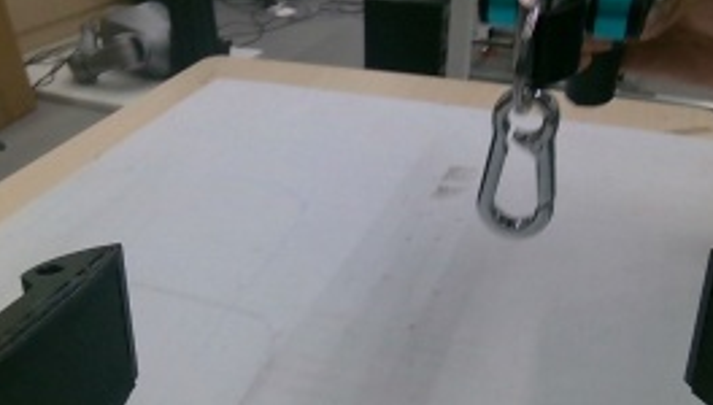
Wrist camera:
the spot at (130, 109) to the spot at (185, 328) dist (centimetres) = 38
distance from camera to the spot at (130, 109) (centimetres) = 63
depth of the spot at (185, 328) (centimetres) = 32
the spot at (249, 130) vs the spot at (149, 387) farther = spot at (249, 130)
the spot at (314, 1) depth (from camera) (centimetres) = 346
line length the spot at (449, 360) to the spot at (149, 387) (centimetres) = 15
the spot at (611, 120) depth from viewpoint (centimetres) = 55
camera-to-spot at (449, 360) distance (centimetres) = 30
